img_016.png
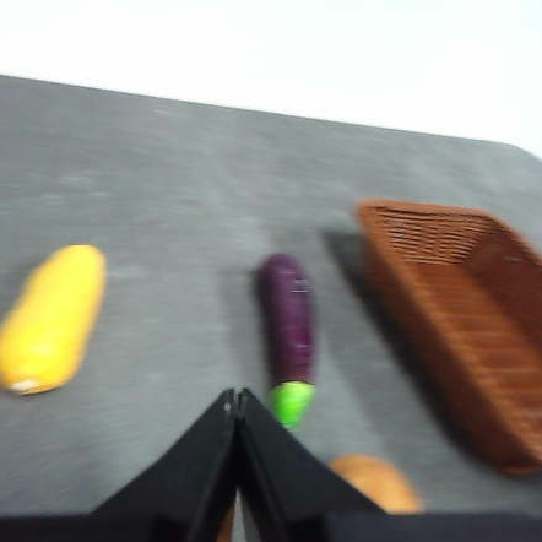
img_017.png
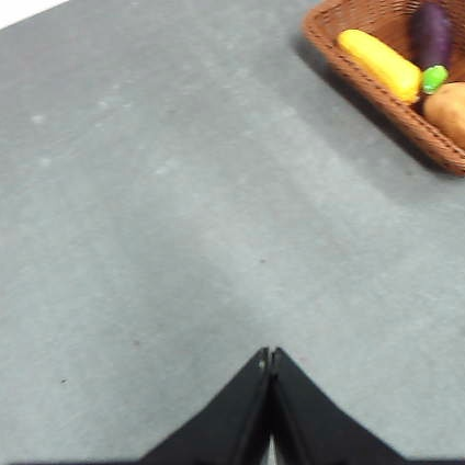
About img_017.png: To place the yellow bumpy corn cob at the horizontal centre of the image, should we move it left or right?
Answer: left
